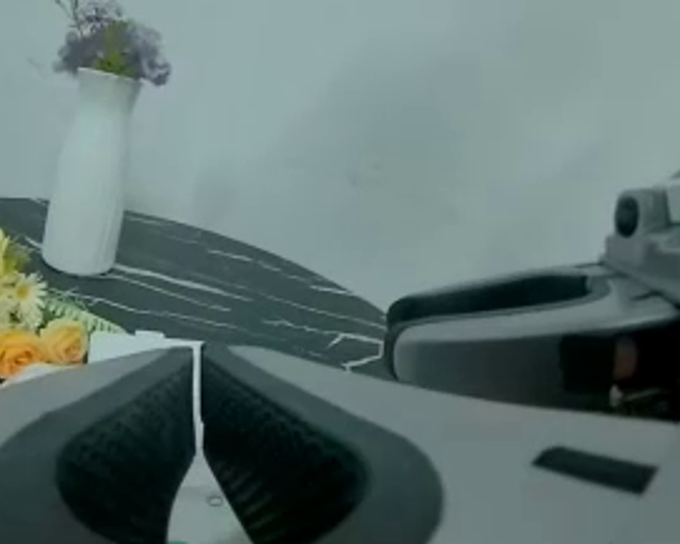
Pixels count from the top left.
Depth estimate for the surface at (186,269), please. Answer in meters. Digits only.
0.504
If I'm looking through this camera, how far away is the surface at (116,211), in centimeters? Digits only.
38.3
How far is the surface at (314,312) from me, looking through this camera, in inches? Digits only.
21.0
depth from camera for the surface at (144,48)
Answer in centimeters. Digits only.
30.7
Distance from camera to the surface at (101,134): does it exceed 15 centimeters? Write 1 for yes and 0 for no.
1
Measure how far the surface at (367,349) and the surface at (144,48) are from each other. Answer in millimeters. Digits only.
435
